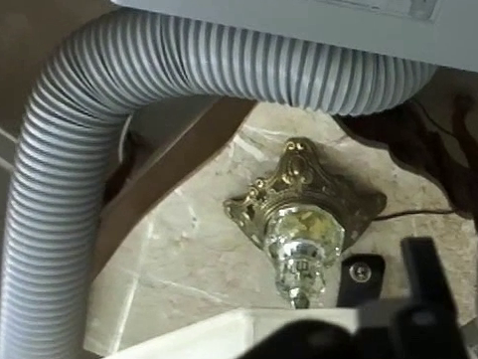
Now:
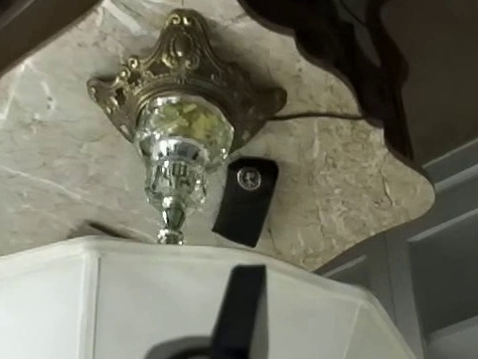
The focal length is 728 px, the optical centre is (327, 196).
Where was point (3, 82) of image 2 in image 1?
[158, 208]
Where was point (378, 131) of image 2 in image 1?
[468, 222]
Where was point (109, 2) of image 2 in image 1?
[239, 138]
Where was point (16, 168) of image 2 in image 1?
[168, 279]
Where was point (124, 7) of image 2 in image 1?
[250, 140]
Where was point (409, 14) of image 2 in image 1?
out of view
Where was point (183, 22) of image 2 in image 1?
[297, 147]
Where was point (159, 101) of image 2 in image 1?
[282, 212]
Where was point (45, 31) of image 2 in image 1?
[188, 165]
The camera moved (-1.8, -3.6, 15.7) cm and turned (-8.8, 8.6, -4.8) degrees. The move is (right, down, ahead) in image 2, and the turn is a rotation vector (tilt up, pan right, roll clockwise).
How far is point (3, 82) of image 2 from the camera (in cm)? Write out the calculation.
Match in image 1: (158, 208)
Lens distortion: small
Without the rotation = (158, 208) rotated by (8.8, -8.6, 4.8) degrees = (39, 73)
Shift in x = 39 - 3 = 36 px
Pixels from centre = 39 - 327 = -288 px
Depth = (focal length * move right - pixels from centre * move ahead) / shift = (728 * (-1.8) - (-288) * 15.7) / 36 = (-1310.4 - (-4521.6)) / 36 = 3211.2 / 36 = 89.2 cm
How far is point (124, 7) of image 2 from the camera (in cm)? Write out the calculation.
Match in image 1: (250, 140)
Lens distortion: small
Without the rotation = (250, 140) rotated by (8.8, -8.6, 4.8) degrees = (143, 11)
Shift in x = 143 - 124 = 19 px
Pixels from centre = 143 - 327 = -184 px
Depth = (focal length * move right - pixels from centre * move ahead) / shift = (728 * (-1.8) - (-184) * 15.7) / 19 = (-1310.4 - (-2888.8)) / 19 = 1578.4 / 19 = 83.1 cm
